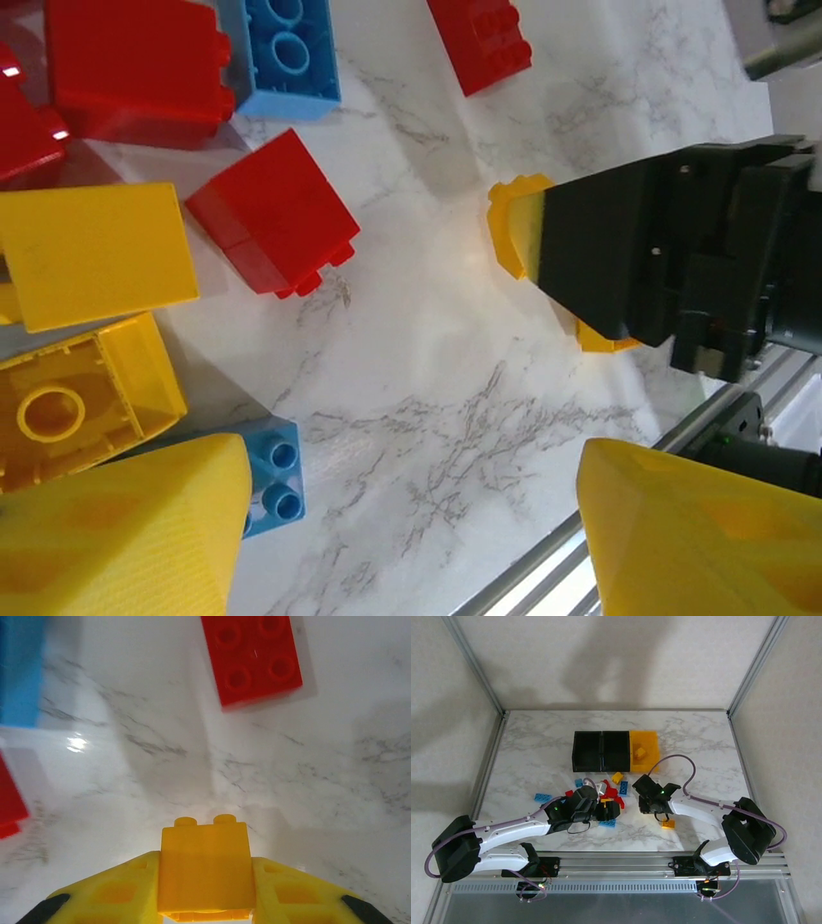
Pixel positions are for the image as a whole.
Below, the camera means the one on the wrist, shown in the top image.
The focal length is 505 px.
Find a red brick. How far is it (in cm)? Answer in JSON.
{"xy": [277, 212], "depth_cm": 14.7}
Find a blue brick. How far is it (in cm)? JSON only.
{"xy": [271, 477], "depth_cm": 15.4}
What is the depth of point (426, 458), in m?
0.22
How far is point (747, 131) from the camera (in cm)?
45.6
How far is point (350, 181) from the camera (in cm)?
20.0
